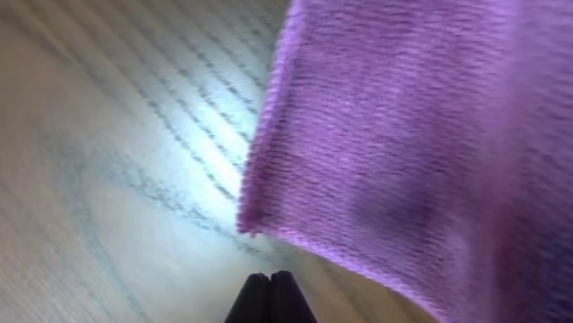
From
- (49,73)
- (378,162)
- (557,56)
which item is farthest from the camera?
(49,73)

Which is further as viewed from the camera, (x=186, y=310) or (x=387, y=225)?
(x=186, y=310)

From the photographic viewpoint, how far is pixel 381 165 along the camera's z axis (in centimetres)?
11.5

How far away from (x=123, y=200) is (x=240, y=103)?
0.213 ft

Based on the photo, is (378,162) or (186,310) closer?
(378,162)

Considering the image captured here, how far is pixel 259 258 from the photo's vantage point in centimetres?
13.8

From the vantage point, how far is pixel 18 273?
0.183 metres

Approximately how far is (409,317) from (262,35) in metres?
0.099

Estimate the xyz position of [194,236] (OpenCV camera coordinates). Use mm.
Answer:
(-34, 28, 144)

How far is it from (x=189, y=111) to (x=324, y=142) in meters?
0.047

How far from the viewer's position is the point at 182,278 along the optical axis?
15.2 centimetres

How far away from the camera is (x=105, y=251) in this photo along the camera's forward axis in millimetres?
161

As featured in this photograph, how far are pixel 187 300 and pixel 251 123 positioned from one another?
3.10 inches

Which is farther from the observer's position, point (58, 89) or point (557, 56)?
point (58, 89)

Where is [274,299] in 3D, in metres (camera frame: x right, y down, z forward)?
(-0.002, 0.027, 0.078)

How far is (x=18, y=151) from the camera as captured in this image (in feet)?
0.524

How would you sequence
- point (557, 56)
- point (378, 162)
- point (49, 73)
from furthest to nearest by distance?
point (49, 73) > point (378, 162) > point (557, 56)

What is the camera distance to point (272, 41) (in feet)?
0.379

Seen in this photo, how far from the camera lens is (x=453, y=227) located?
11.4 cm

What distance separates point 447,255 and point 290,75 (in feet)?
0.225

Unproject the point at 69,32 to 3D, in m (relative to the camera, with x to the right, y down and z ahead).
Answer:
(-0.077, -0.046, 0.136)

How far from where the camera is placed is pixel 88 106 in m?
0.142

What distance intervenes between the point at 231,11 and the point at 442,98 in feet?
0.213
